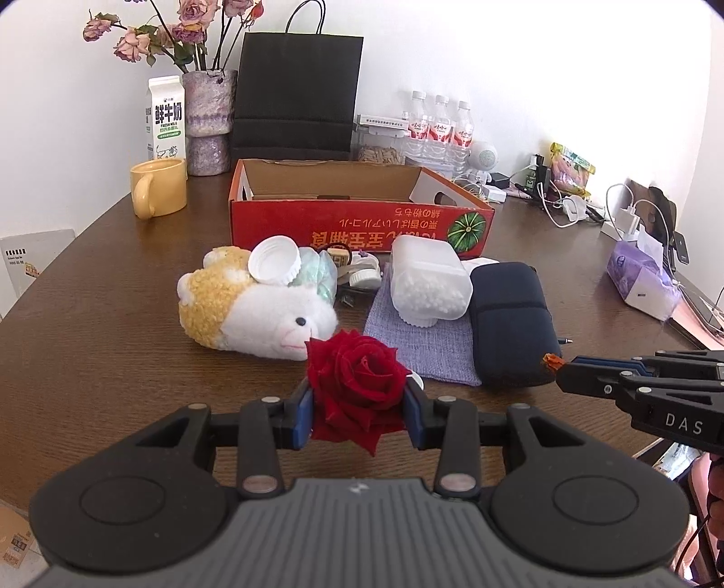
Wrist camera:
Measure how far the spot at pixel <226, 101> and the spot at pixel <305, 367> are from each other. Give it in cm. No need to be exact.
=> 62 cm.
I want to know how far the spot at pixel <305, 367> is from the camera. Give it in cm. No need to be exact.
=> 24 cm.
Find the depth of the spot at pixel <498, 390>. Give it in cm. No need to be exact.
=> 24 cm.
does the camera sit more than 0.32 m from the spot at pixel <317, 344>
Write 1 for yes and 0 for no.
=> 0
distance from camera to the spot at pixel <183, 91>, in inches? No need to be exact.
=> 20 in.
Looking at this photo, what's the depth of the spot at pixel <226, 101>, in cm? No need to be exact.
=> 57 cm.
